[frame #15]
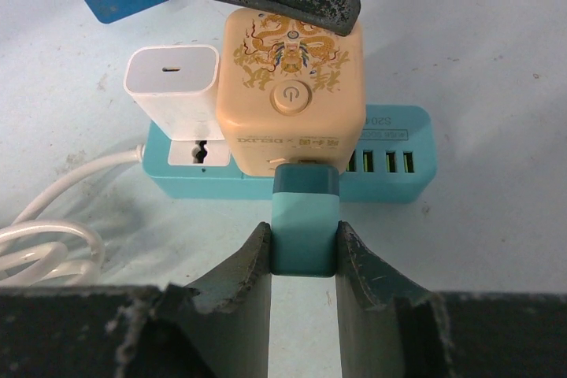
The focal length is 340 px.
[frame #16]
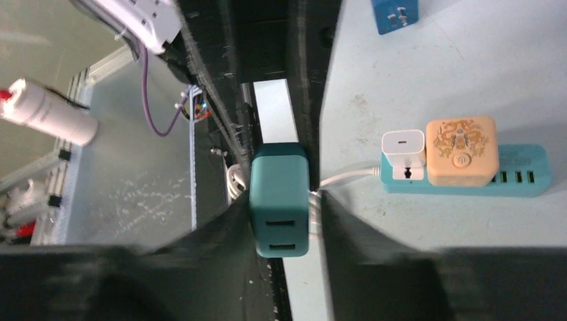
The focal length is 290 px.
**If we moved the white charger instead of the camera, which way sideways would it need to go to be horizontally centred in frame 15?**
right

